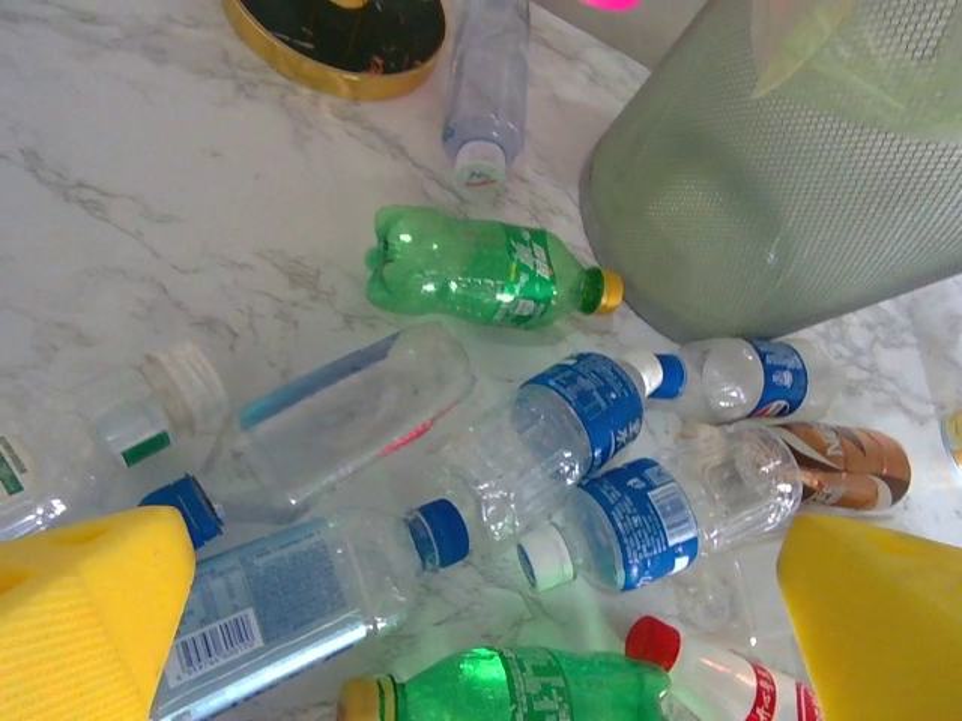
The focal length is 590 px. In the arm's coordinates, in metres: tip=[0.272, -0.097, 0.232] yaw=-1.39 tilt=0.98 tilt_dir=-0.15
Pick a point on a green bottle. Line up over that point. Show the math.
Green bottle: pixel (486, 271)
Going straight down, the gripper lands at: (301, 571)
Gap right in the picture ≈ 0.079 m
Gap up in the picture ≈ 0.159 m
Picture right, in the arm's axes = (cos(yaw), sin(yaw)) = (cos(-1.39), sin(-1.39)) = (0.180, -0.984)
Picture up, in the arm's axes = (-sin(yaw), cos(yaw)) = (0.984, 0.180)
Move = gap right × picture right + gap up × picture up = 0.079 × (0.180, -0.984) + 0.159 × (0.984, 0.180) = (0.171, -0.049) m
Target = tip + move = (0.272, -0.097) + (0.171, -0.049) = (0.443, -0.146) m
Length of the move = √(0.171² + (-0.049)²) = 0.178 m
Already lined up (within 0.02 m)? 0.178 ≥ 0.02, so no
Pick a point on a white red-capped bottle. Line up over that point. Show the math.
White red-capped bottle: pixel (723, 687)
Going straight down, the gripper lands at: (301, 571)
Gap right in the picture ≈ 0.236 m
Gap up in the picture ≈ -0.052 m
Picture right, in the arm's axes = (cos(yaw), sin(yaw)) = (cos(-1.39), sin(-1.39)) = (0.180, -0.984)
Picture up, in the arm's axes = (-sin(yaw), cos(yaw)) = (0.984, 0.180)
Move = gap right × picture right + gap up × picture up = 0.236 × (0.180, -0.984) + (-0.052) × (0.984, 0.180) = (-0.009, -0.242) m
Target = tip + move = (0.272, -0.097) + (-0.009, -0.242) = (0.263, -0.339) m
Length of the move = √((-0.009)² + (-0.242)²) = 0.242 m
Already lined up (within 0.02 m)? 0.242 ≥ 0.02, so no
